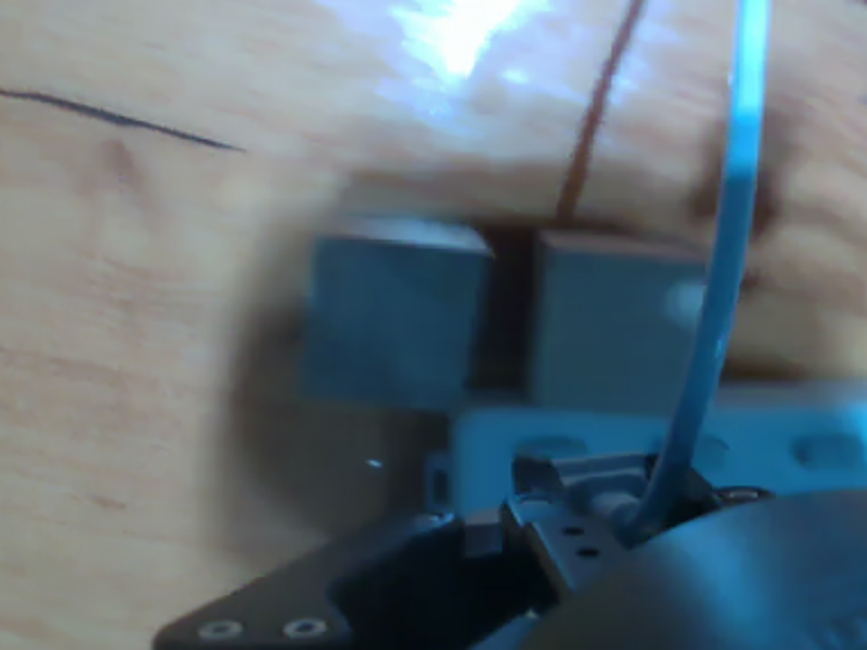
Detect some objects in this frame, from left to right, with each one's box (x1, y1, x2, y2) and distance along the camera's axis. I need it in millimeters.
1. gray block: [301, 219, 493, 411]; 284 mm
2. gray block: [529, 233, 705, 415]; 288 mm

